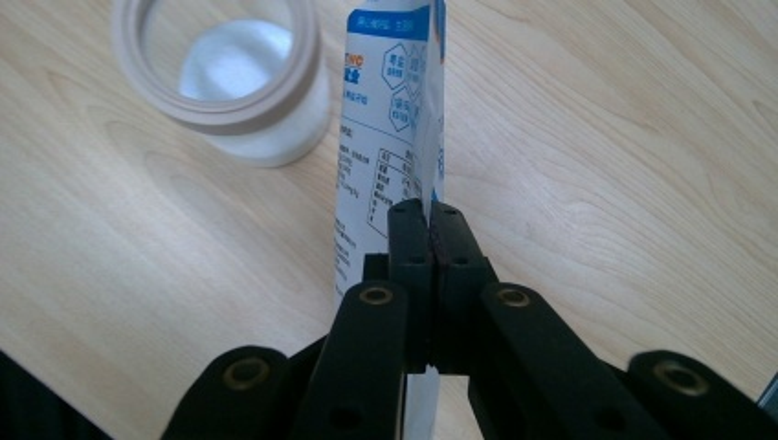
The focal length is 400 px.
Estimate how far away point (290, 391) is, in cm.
5.9
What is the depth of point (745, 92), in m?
0.271
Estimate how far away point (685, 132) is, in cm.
26.7
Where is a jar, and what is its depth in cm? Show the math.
Position in the image: (219, 59)
Endpoints: (131, 83), (327, 83)
Apparent size = 327 − 131 = 196 px
True size ≈ 9.3 cm
Depth = focal length × true size ÷ apparent size = 400 × 9.3 ÷ 196 = 19.0 cm
